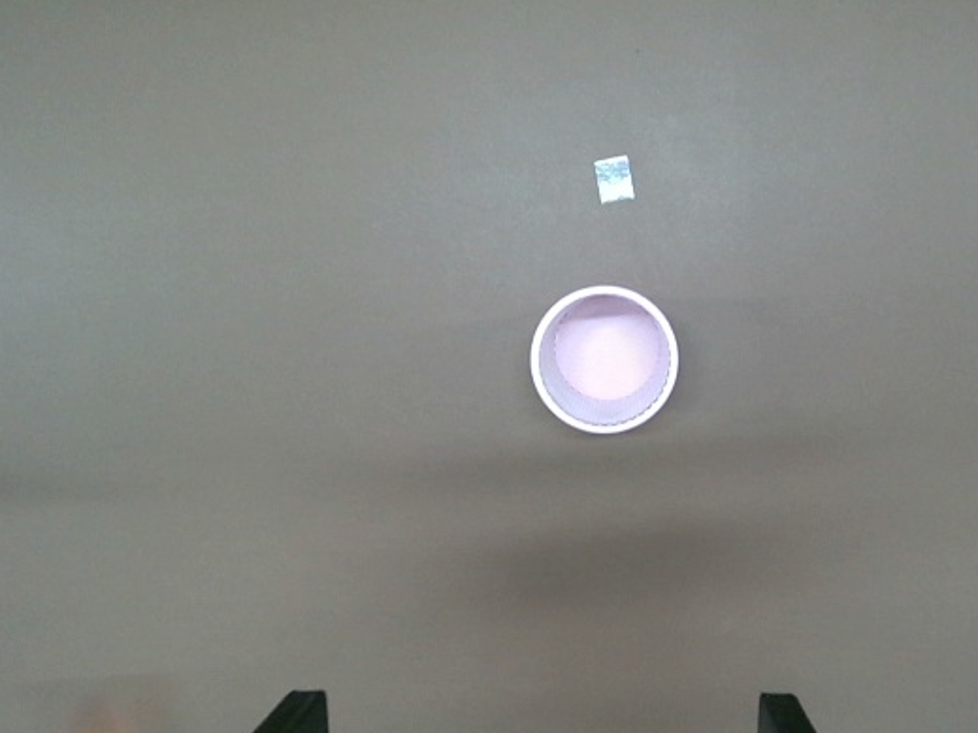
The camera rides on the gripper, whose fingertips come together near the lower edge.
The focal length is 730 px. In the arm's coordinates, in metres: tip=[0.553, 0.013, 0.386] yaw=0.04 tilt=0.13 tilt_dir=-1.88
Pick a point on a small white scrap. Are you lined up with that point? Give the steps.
Small white scrap: pixel (613, 172)
Going straight down, the gripper lands at: (597, 431)
Offset right in the picture ≈ 0.011 m
Offset up in the picture ≈ 0.169 m
Picture right, in the arm's axes = (cos(yaw), sin(yaw)) = (cos(0.04), sin(0.04)) = (0.999, 0.040)
Picture up, in the arm's axes = (-sin(yaw), cos(yaw)) = (-0.040, 0.999)
Move = offset right × picture right + offset up × picture up = 0.011 × (0.999, 0.040) + 0.169 × (-0.040, 0.999) = (0.004, 0.169) m
Goal = tip + move = (0.553, 0.013) + (0.004, 0.169) = (0.557, 0.182) m
Distance to move = √(0.004² + 0.169²) = 0.169 m
Lined up (within 0.02 m)? 0.169 ≥ 0.02, so no
